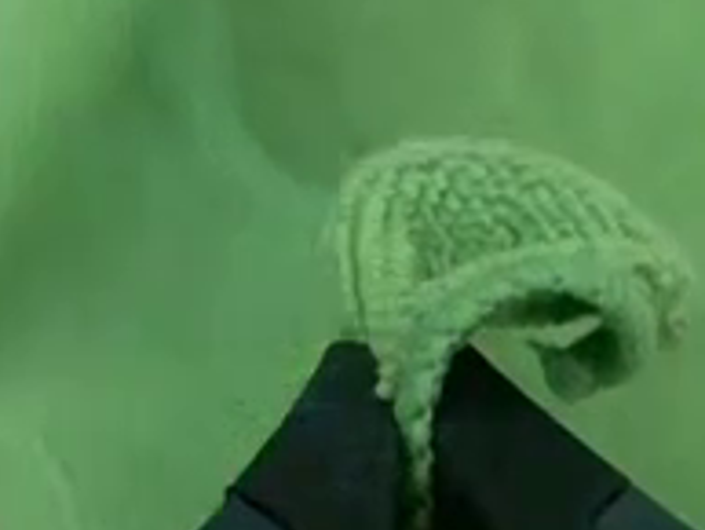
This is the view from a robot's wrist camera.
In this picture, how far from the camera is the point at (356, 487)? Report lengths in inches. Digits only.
2.9
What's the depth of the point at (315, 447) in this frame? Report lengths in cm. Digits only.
8.0
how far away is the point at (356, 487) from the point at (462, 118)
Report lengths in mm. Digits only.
143
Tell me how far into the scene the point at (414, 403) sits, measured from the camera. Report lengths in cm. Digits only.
9.0
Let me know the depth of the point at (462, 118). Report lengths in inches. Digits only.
8.3
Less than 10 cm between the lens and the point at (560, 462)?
yes
